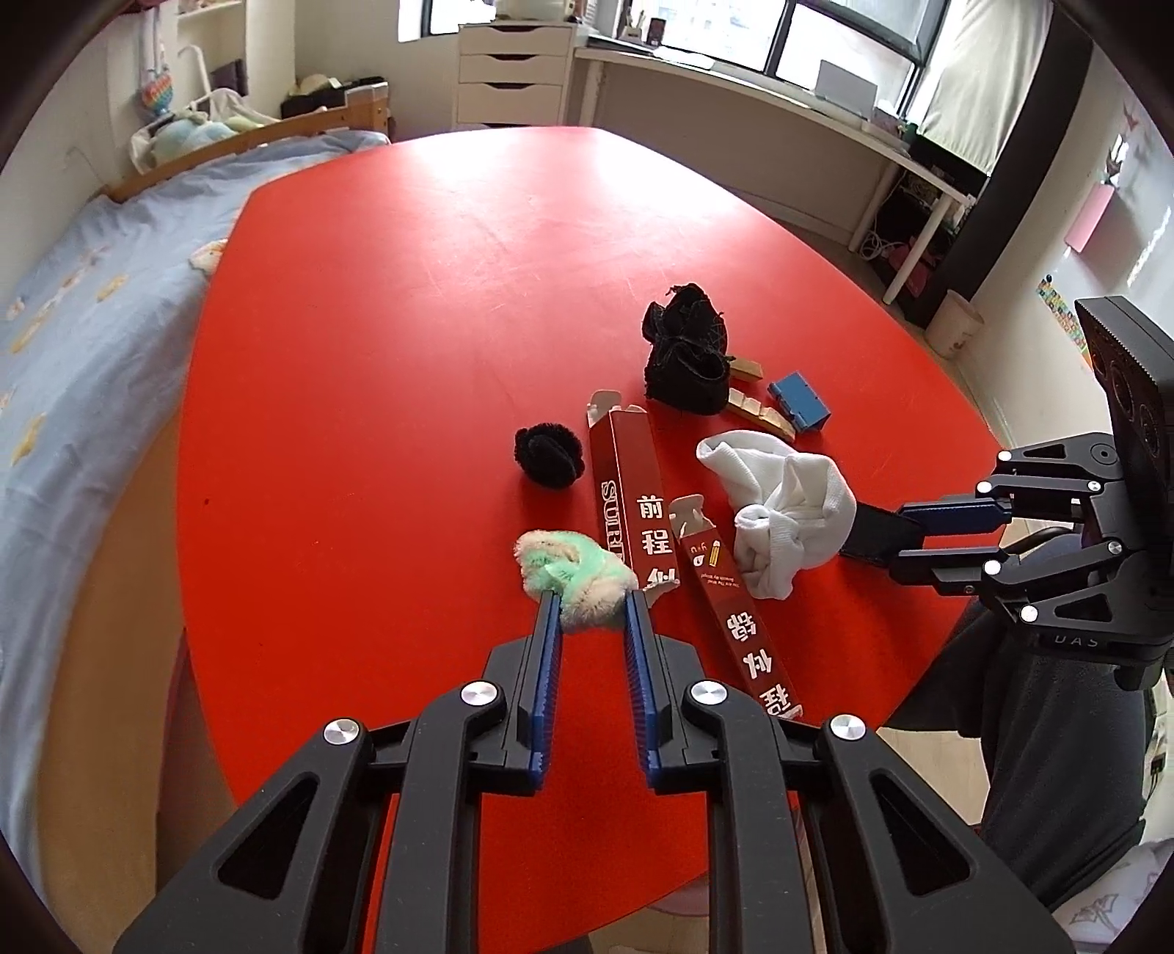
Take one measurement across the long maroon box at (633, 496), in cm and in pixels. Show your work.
Actual size ~ 2.5 cm
Endpoints: (597, 503), (662, 491)
Size in pixels = sqrt((662 - 597)**2 + (503 - 491)**2) = 66 px
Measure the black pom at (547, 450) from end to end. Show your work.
Actual size ~ 2.4 cm
Endpoints: (544, 423), (553, 489)
Size in pixels = sqrt((553 - 544)**2 + (489 - 423)**2) = 67 px
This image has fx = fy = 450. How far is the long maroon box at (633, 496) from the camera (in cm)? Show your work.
Depth = focal length * actual size / size in pixels = 450 * 2.5 / 66 = 17.0 cm
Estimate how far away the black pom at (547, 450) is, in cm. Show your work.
Depth = focal length * actual size / size in pixels = 450 * 2.4 / 67 = 16.1 cm
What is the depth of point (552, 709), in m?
0.09
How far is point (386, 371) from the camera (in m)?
0.20
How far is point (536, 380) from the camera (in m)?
0.21
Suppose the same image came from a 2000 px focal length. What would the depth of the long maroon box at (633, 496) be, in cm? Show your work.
Depth = focal length * actual size / size in pixels = 2000 * 2.5 / 66 = 75.8 cm
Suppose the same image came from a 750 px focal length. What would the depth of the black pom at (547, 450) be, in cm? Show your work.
Depth = focal length * actual size / size in pixels = 750 * 2.4 / 67 = 26.9 cm
